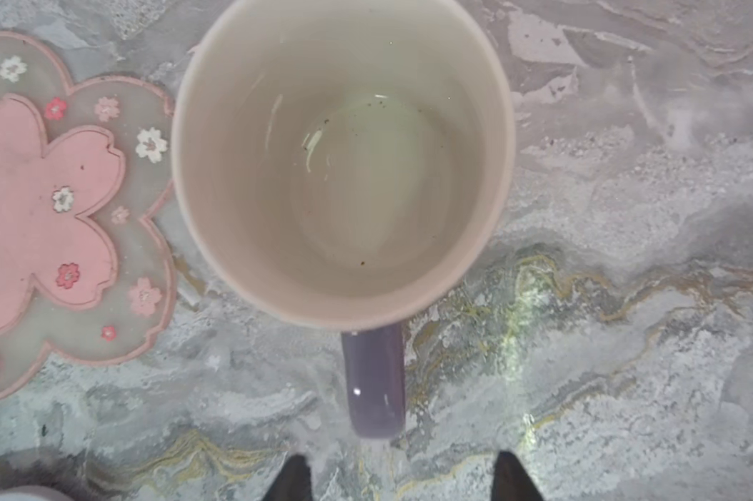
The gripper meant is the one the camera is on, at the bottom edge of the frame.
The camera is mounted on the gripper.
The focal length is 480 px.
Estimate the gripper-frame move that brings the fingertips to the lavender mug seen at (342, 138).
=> left by 2.5 centimeters / up by 1.8 centimeters / forward by 14.3 centimeters
